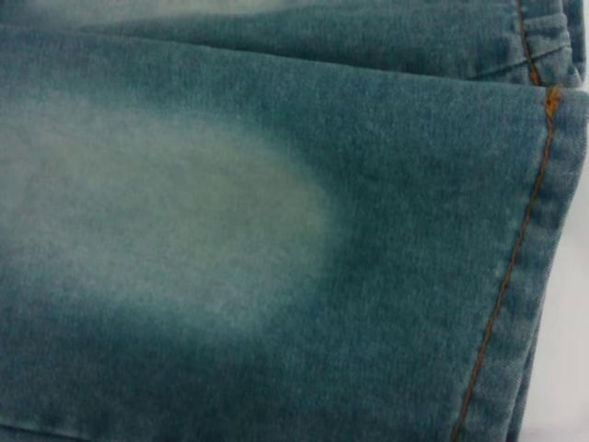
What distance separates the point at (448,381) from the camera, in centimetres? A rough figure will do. roughly 20 cm
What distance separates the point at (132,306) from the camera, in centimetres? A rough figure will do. roughly 23 cm
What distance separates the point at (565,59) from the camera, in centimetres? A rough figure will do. roughly 21 cm
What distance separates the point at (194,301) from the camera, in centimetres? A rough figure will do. roughly 22 cm
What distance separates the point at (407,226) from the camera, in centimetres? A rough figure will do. roughly 22 cm
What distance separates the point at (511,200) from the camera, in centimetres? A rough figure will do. roughly 21 cm
